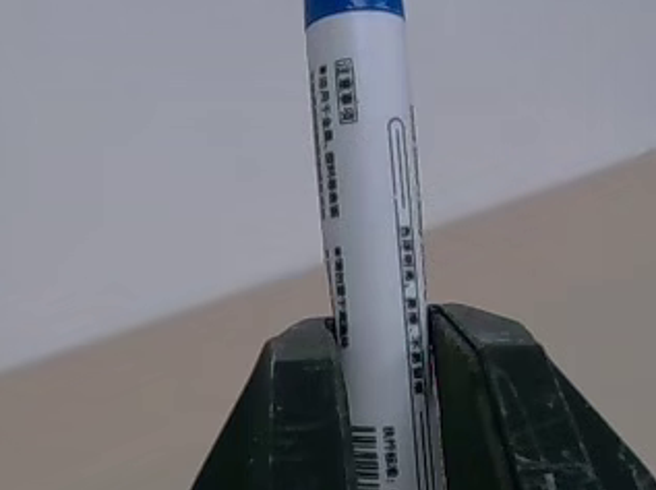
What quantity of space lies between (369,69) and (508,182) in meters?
0.717

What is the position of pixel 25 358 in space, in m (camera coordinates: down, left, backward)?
(0.080, 0.213, -0.570)

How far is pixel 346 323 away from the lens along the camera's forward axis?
99mm

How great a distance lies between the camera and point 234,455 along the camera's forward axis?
7.2cm

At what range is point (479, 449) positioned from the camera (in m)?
0.074

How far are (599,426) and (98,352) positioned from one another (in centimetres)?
50.9

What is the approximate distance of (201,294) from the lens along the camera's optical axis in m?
0.636

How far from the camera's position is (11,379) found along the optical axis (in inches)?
20.64

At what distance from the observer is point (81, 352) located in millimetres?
549

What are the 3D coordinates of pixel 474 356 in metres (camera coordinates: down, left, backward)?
(0.011, -0.015, -0.083)

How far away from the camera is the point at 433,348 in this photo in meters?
0.099

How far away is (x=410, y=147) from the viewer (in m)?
0.101

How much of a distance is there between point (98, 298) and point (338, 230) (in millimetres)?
522

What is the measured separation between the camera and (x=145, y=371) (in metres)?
0.510

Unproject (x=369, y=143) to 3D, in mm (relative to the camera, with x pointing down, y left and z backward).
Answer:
(-12, -5, -99)
